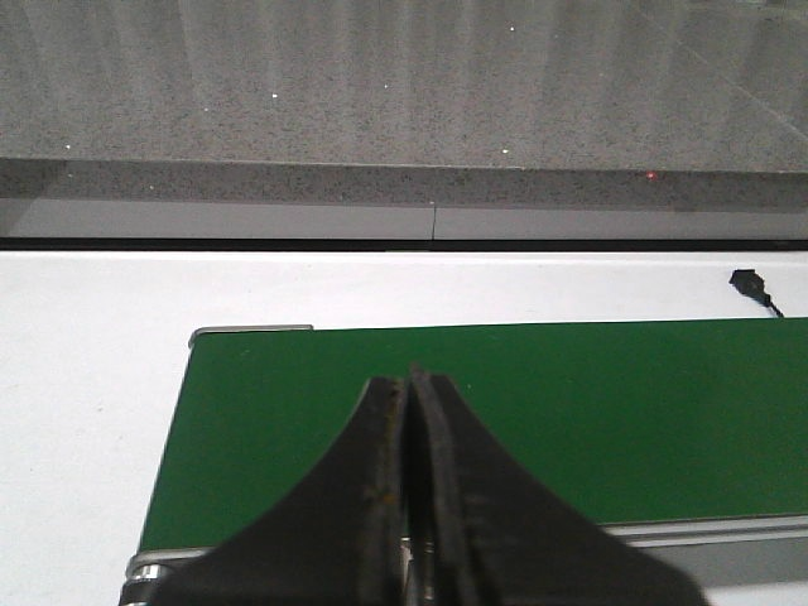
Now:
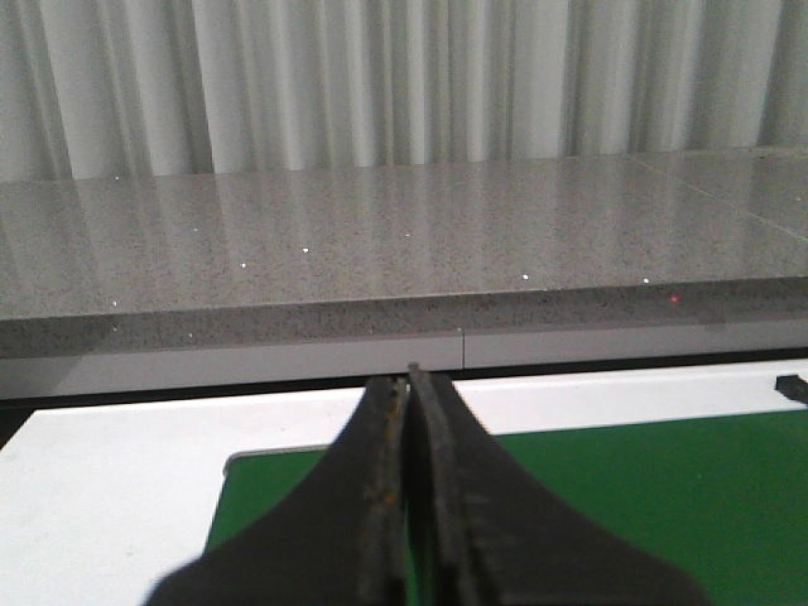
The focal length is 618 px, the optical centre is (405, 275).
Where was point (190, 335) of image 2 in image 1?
[150, 187]
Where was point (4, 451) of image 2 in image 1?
out of view
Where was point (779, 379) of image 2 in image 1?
[736, 272]
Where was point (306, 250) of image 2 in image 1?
[275, 96]
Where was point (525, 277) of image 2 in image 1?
[505, 150]
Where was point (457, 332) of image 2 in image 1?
[430, 205]
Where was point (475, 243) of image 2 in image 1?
[457, 103]
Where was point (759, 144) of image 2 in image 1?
[769, 2]
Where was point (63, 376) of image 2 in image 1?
[18, 218]
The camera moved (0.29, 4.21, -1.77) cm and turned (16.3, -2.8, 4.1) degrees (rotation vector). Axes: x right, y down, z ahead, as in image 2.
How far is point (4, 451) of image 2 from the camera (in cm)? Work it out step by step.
In image 1: out of view, so can't triangulate
Depth by eye: about 54.3 cm
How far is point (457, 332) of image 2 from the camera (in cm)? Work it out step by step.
In image 1: (430, 205)
Lens distortion: small
Corrected for the turn = (430, 205) rotated by (-16.3, 2.8, -4.1) degrees = (462, 379)
Parallax in y = 379 - 332 = 47 px
Pixels from centre = 379 - 275 = 104 px
Depth = (focal length * move down - pixels from centre * move ahead) / parallax = (618 * 4.21 - 104 * (-1.77)) / 47 = (2601.78 - (-184.08)) / 47 = 2785.86 / 47 = 59.3 cm
